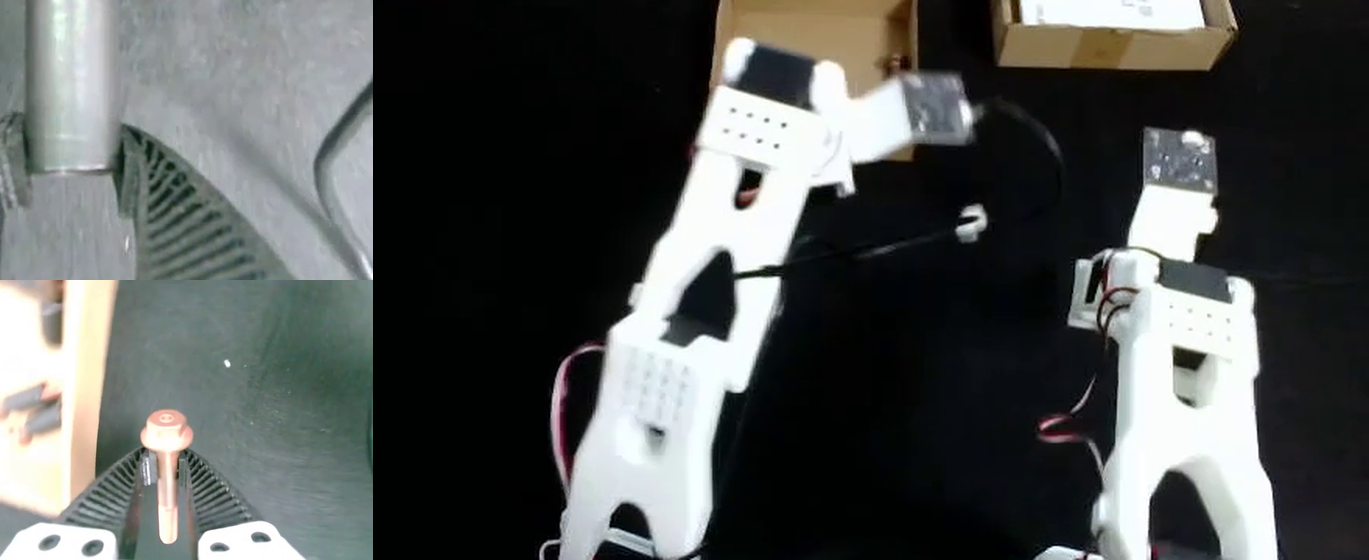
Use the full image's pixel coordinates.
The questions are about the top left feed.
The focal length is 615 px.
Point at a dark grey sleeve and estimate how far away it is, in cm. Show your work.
Pixel: (71, 70)
Edge pixels: (25, 77), (118, 77)
Size in the image = 118 − 25 = 93 px
Actual size ≈ 1.9 cm
Distance = focal length × actual size ÷ size in the image = 615 × 1.9 ÷ 93 = 12.6 cm
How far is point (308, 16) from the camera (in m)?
0.17
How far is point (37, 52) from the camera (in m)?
0.13
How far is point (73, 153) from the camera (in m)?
0.12
